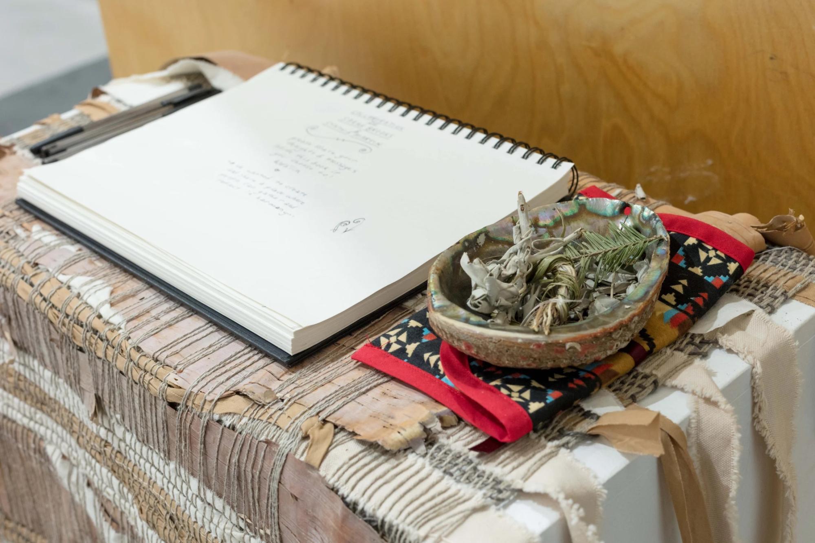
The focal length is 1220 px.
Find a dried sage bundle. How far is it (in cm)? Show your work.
Position in the image: (556, 274)
Endpoints: (470, 293), (659, 238)
Span in the image = √((659 − 470)² + (293 − 238)²) = 197 px
True span ≈ 10.9 cm
Depth = focal length × true span ÷ span in the image = 1220 × 10.9 ÷ 197 = 67.5 cm
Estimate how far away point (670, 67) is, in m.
0.923
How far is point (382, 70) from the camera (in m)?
1.162
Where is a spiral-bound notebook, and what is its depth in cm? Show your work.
Position in the image: (291, 202)
Endpoints: (26, 206), (572, 182)
Span in the image = √((572 − 26)² + (206 − 182)²) = 547 px
True span ≈ 37.7 cm
Depth = focal length × true span ÷ span in the image = 1220 × 37.7 ÷ 547 = 84.1 cm
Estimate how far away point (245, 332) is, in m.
0.752
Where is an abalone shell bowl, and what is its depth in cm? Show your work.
Position in the image: (564, 335)
Endpoints: (430, 324), (668, 255)
Span in the image = √((668 − 430)² + (324 − 255)²) = 248 px
True span ≈ 13.4 cm
Depth = focal length × true span ÷ span in the image = 1220 × 13.4 ÷ 248 = 65.9 cm
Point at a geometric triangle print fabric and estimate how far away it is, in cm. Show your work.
Position in the image: (567, 385)
Endpoints: (424, 391), (750, 261)
Span in the image = √((750 − 424)² + (391 − 261)²) = 351 px
True span ≈ 20.1 cm
Depth = focal length × true span ÷ span in the image = 1220 × 20.1 ÷ 351 = 69.9 cm
